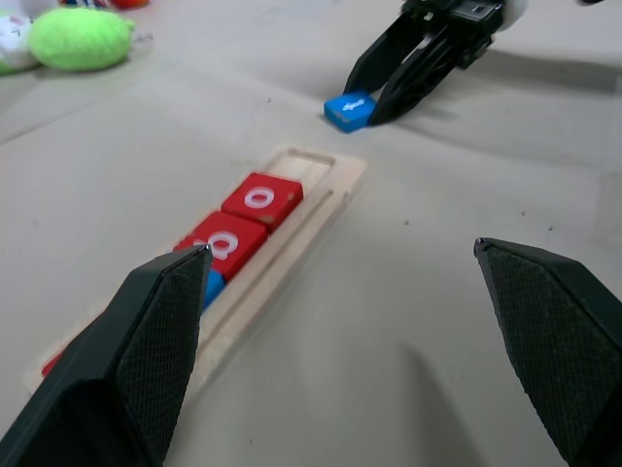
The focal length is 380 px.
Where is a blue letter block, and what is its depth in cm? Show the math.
Position in the image: (348, 111)
Opposite edges: (330, 119), (374, 103)
Size in pixels = √((374 - 330)² + (119 - 103)²) = 47 px
True size ≈ 3.1 cm
Depth = focal length · true size / size in pixels = 380 · 3.1 / 47 = 25.1 cm
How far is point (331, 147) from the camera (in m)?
0.231
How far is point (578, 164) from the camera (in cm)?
20.2
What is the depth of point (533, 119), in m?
0.239
